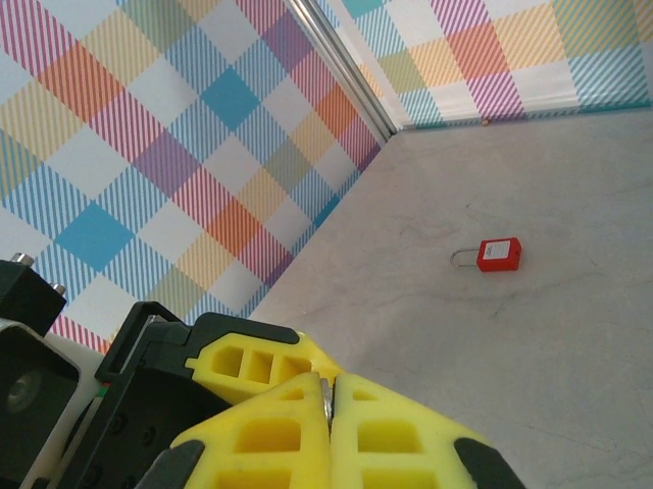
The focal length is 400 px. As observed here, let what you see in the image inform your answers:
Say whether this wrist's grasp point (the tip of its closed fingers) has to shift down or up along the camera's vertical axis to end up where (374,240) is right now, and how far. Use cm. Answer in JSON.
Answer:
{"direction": "up", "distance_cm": 4.4}

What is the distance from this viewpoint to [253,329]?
146mm

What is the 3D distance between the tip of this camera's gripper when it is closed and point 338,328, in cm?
52.7

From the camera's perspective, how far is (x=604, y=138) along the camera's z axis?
0.54m

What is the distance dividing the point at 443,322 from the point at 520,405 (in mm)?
137

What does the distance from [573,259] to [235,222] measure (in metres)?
0.58

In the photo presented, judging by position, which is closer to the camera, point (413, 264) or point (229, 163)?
point (413, 264)

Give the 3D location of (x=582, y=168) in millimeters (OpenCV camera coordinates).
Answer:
(347, -103, 530)

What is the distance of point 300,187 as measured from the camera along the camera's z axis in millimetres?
876

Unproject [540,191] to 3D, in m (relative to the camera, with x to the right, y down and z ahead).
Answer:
(0.301, -0.076, 0.548)

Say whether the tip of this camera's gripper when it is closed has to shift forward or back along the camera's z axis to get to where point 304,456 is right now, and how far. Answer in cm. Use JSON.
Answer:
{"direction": "back", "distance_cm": 3.3}

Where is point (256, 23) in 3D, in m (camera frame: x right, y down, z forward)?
(-0.125, -0.428, 0.766)

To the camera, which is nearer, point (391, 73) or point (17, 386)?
point (17, 386)

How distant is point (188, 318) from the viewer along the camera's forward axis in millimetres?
780

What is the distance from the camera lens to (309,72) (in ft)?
2.77

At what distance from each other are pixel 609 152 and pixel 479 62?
265mm

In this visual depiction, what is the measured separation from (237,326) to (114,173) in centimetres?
63.1

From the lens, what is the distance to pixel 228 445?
63 mm

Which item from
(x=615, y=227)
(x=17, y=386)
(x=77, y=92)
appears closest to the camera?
(x=17, y=386)

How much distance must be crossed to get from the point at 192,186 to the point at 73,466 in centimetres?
66.6

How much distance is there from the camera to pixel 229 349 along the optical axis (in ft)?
0.47

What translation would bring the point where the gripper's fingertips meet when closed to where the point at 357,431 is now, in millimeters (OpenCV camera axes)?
(5, -3, -24)

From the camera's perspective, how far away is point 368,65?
0.85m

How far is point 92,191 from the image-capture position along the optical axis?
2.154 ft

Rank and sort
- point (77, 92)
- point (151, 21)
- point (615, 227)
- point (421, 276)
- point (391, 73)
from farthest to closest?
point (391, 73), point (151, 21), point (77, 92), point (421, 276), point (615, 227)

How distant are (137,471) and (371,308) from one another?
0.48 metres

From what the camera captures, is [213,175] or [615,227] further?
[213,175]
